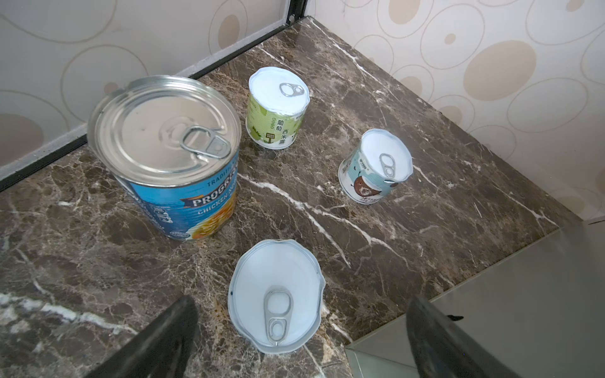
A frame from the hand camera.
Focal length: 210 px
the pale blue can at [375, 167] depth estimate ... 25.0 cm
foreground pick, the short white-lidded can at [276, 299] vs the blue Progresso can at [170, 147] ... The blue Progresso can
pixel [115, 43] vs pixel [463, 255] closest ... Pixel [115, 43]
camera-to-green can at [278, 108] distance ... 24.3 cm
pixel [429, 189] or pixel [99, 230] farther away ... Pixel [429, 189]
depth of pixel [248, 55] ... 36.2 cm
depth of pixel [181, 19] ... 30.5 cm
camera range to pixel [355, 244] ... 26.7 cm
